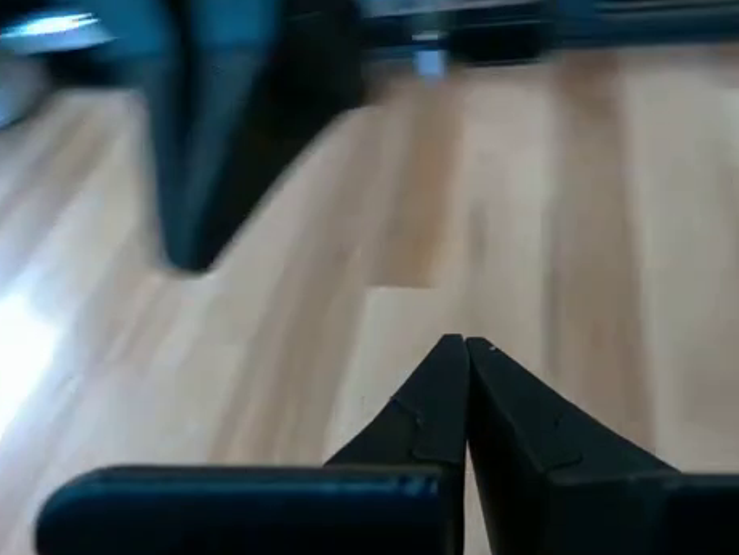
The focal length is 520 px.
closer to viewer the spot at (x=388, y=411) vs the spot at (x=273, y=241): the spot at (x=388, y=411)
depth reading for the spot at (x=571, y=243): 257 mm
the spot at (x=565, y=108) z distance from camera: 318 mm
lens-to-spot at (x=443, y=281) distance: 262 mm
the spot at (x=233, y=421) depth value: 245 mm
